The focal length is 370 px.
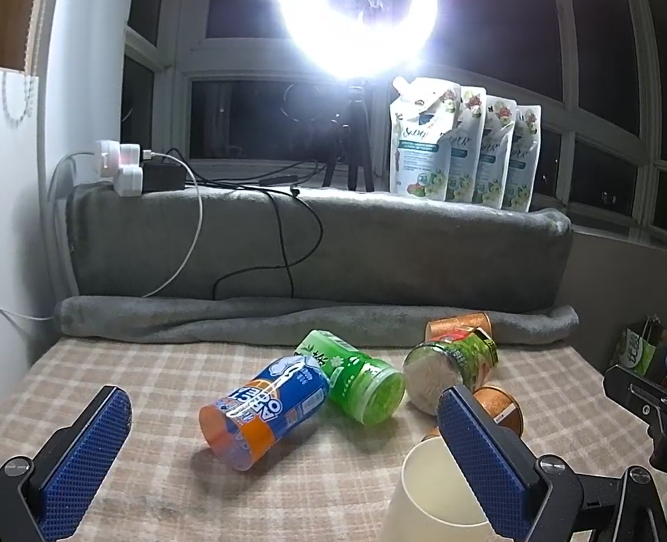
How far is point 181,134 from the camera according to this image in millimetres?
1071

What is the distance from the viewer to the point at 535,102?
1.208 metres

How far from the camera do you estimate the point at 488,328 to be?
0.444m

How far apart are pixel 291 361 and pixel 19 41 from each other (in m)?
0.560

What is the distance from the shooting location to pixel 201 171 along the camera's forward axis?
3.675 feet

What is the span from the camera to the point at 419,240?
0.508 metres

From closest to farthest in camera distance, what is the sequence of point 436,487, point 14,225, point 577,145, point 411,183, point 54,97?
point 436,487 < point 14,225 < point 54,97 < point 411,183 < point 577,145

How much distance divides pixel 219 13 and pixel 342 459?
1282 mm

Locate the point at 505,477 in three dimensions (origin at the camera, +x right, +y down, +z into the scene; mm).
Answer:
(42, 47, 69)

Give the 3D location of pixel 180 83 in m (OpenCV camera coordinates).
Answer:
(-0.481, -0.625, 1.007)

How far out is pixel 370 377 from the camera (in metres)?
0.329

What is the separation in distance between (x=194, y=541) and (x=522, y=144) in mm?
776

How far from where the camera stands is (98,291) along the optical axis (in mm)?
462

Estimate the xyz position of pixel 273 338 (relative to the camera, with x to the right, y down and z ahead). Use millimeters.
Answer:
(-78, 88, 466)

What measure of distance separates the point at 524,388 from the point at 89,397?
53.0 cm

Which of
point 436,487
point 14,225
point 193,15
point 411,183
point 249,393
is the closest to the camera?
point 436,487

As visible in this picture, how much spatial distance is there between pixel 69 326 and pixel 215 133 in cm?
92.3

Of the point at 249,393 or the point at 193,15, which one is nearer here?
the point at 249,393

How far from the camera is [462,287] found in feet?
1.784

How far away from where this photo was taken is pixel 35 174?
15.19 inches

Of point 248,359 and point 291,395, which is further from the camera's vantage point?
point 248,359

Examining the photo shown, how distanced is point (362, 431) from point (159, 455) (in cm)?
19.6
